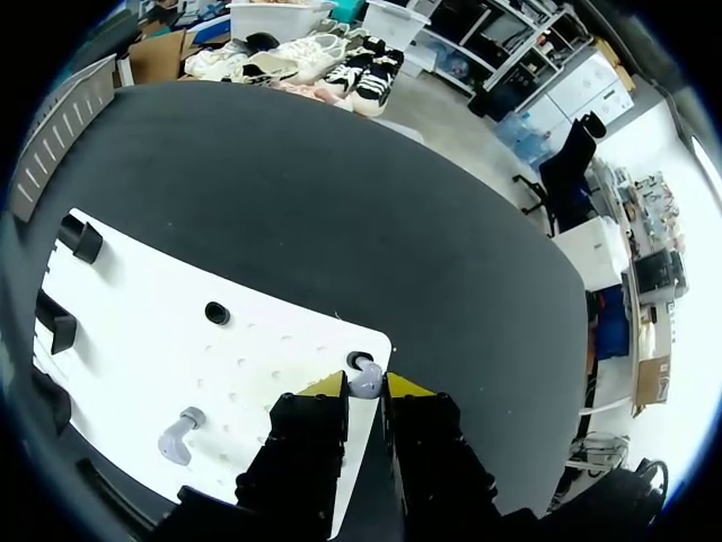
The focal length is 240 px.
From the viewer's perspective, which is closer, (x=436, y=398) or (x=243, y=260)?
(x=436, y=398)

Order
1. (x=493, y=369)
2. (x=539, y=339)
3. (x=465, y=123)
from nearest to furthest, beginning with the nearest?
1. (x=493, y=369)
2. (x=539, y=339)
3. (x=465, y=123)

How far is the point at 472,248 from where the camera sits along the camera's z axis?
0.640 ft

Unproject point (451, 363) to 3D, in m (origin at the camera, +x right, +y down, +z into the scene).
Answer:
(0.063, 0.058, 0.160)

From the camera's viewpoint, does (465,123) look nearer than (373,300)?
No

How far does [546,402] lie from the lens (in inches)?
7.56

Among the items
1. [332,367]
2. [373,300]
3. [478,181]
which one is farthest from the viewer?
[478,181]

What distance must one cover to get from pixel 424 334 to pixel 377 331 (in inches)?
1.39

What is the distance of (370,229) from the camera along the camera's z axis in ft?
0.537

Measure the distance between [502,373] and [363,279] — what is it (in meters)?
0.149

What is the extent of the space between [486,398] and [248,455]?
0.179 metres

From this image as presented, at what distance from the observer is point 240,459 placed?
0.092 meters

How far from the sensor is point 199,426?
0.277 ft

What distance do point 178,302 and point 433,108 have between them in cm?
229.7

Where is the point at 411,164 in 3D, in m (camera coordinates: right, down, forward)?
(0.042, -0.110, 0.198)

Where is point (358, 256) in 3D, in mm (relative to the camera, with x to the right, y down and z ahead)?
(-5, -17, 155)

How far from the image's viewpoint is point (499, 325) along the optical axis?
0.185m

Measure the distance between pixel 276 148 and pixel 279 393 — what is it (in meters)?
0.172

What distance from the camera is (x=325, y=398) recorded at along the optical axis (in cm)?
8.3

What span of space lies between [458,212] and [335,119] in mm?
146

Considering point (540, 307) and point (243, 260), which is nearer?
point (243, 260)

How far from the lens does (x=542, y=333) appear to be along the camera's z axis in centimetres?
20.9

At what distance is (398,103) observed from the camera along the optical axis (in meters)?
1.482
